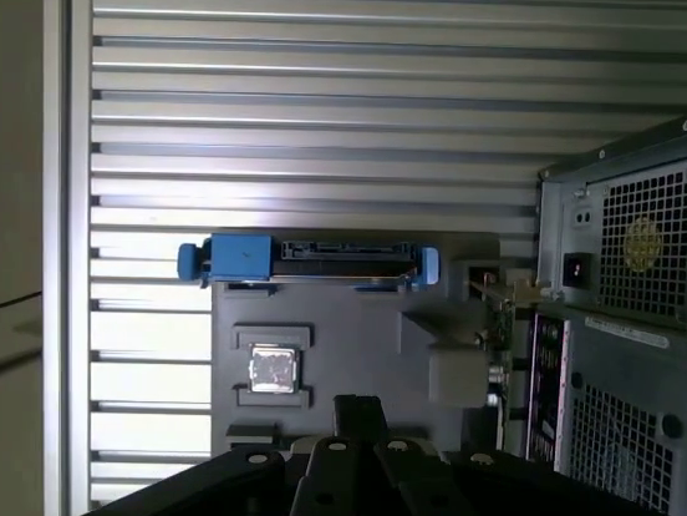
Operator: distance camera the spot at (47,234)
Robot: Around 36.1 centimeters.
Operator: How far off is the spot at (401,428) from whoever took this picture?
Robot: Looks like 37.0 centimeters.
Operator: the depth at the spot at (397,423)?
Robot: About 37.0 centimeters.
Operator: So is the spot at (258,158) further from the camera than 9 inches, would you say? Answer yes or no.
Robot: yes
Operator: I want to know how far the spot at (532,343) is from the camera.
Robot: Maybe 37.7 centimeters.
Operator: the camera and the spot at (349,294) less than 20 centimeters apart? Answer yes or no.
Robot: no
